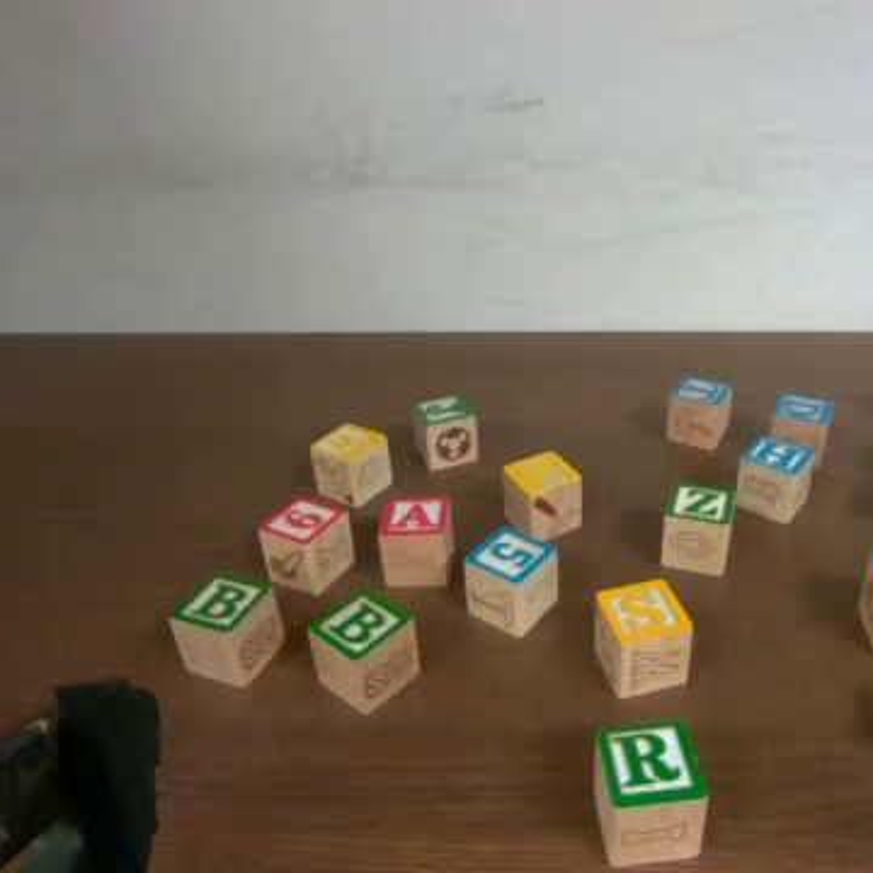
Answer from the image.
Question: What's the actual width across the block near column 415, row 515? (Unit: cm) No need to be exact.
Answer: 3 cm.

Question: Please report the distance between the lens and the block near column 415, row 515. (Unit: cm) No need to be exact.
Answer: 36 cm.

